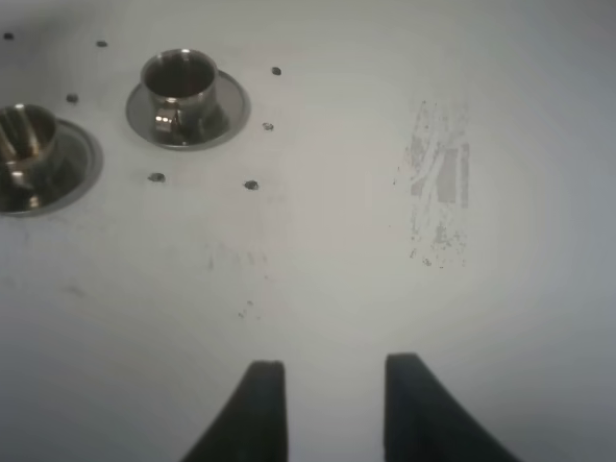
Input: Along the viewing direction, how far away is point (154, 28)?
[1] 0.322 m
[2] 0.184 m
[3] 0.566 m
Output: 3
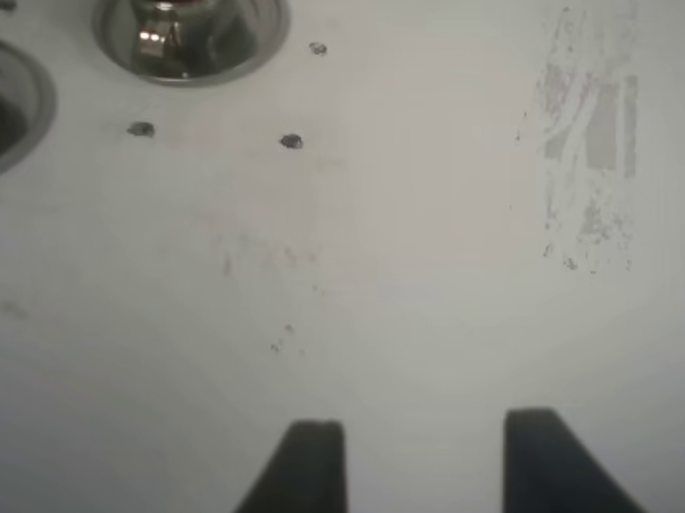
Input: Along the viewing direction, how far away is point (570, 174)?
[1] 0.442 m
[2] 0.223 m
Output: 1
